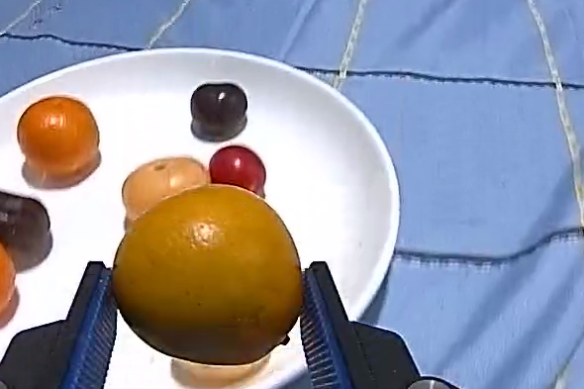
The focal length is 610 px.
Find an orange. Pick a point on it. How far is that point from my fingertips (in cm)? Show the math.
Where the fingertips would meet: pixel (215, 293), depth ≈ 12.9 cm
Orange: pixel (207, 288), depth ≈ 10.6 cm
Forward = object depth − fingertip depth = 10.6 − 12.9 = -2.3 cm
Right of the fingertips ≈ -0.2 cm
Down from the fingertips ≈ -0.8 cm
Straight-line distance = √(forward² + right² + down²) = √((-2.3)² + (-0.2)² + (-0.8)²) = 2.4 cm
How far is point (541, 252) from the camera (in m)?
0.256
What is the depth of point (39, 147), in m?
0.329
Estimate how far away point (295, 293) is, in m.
0.113
